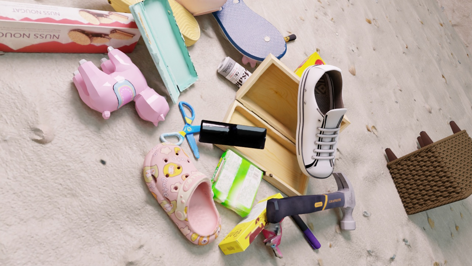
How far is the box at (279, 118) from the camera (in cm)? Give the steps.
Edge pixels: (271, 54), (271, 184)
Actual span across the line of sight: about 29.9 cm
Span in the image = 184 - 54 = 130 px
Focal length: about 340 px
Depth = focal length * actual span / span in the image = 340 * 29.9 / 130 = 78.2 cm
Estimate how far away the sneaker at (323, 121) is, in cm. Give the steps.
Edge pixels: (323, 64), (318, 178)
Actual span across the line of sight: about 23.7 cm
Span in the image = sqrt((323 - 318)^2 + (178 - 64)^2) = 114 px
Depth = focal length * actual span / span in the image = 340 * 23.7 / 114 = 70.7 cm
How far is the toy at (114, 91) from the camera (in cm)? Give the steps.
Edge pixels: (100, 60), (157, 124)
Actual span across the line of sight: about 15.2 cm
Span in the image = sqrt((157 - 100)^2 + (124 - 60)^2) = 86 px
Depth = focal length * actual span / span in the image = 340 * 15.2 / 86 = 60.1 cm
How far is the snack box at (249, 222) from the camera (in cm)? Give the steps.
Edge pixels: (281, 194), (224, 254)
Actual span across the line of sight: about 15.8 cm
Span in the image = sqrt((281 - 224)^2 + (254 - 194)^2) = 83 px
Depth = focal length * actual span / span in the image = 340 * 15.8 / 83 = 64.7 cm
